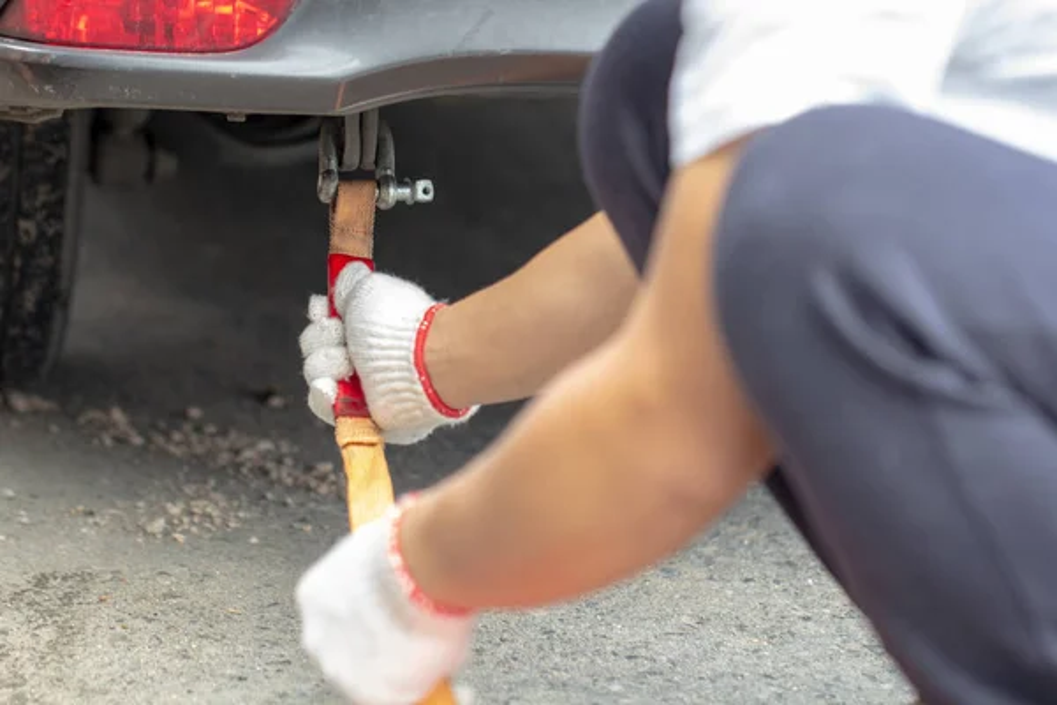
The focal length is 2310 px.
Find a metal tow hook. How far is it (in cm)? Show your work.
Pixel: (367, 157)
Endpoints: (321, 131), (430, 201)
Span in pixels = sqrt((430 - 321)^2 + (201 - 131)^2) = 130 px
True span: about 9.2 cm
Distance = focal length * true span / span in pixels = 2310 * 9.2 / 130 = 163.5 cm
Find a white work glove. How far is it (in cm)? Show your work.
Pixel: (376, 353)
Endpoints: (337, 281), (421, 437)
Span in pixels = sqrt((421 - 337)^2 + (437 - 281)^2) = 177 px
True span: about 12.0 cm
Distance = focal length * true span / span in pixels = 2310 * 12.0 / 177 = 156.6 cm
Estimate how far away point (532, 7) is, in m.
1.573
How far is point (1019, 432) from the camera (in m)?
1.054
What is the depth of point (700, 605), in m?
1.687
